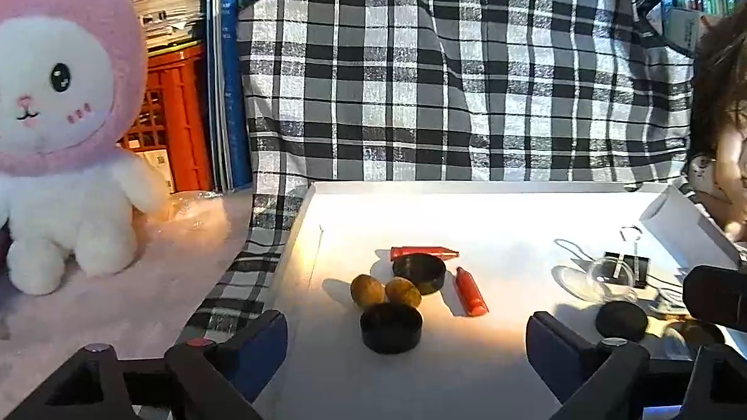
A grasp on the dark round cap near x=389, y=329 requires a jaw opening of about 1.3 inches.
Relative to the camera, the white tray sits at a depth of 8.7 inches.
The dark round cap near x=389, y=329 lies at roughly 9.7 inches from the camera.
